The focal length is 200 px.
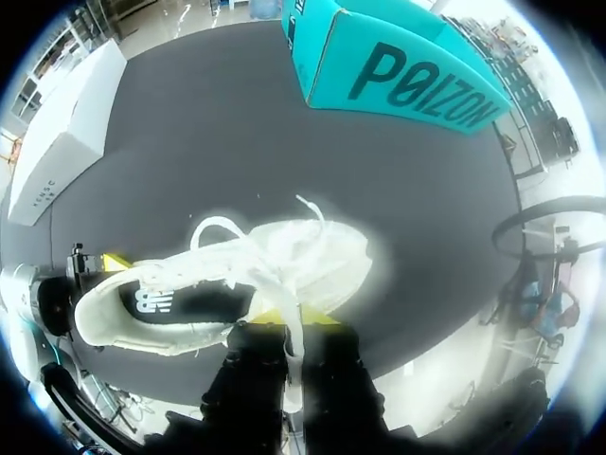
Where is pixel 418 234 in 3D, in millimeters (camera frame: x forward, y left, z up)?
(245, -173, -7)

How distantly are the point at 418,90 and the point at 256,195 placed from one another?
266mm

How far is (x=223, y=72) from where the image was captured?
0.227 m

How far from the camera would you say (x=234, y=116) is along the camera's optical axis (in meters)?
0.223

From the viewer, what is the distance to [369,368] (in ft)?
0.723

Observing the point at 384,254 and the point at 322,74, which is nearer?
the point at 322,74

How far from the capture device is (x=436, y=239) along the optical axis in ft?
0.819

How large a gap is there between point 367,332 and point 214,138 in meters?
0.315

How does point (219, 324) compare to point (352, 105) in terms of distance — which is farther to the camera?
point (352, 105)

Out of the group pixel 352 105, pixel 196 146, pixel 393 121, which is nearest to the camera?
pixel 196 146

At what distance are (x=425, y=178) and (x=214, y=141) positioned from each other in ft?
1.002

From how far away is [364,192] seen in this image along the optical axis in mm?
237

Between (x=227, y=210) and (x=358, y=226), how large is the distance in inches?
6.02

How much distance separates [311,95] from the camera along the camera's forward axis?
0.696 ft

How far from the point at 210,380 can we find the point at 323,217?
260 millimetres

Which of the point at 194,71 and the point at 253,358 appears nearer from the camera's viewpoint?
the point at 253,358

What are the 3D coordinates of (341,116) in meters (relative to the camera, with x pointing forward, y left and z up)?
(0.243, -0.062, 0.159)

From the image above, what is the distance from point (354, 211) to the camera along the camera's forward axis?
0.233m

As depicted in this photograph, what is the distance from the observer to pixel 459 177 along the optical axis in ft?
0.886

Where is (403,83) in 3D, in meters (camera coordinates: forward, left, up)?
(0.178, -0.138, 0.188)

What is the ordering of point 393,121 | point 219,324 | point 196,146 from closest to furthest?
1. point 219,324
2. point 196,146
3. point 393,121

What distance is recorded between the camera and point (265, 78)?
234mm

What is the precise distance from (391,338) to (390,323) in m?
0.026
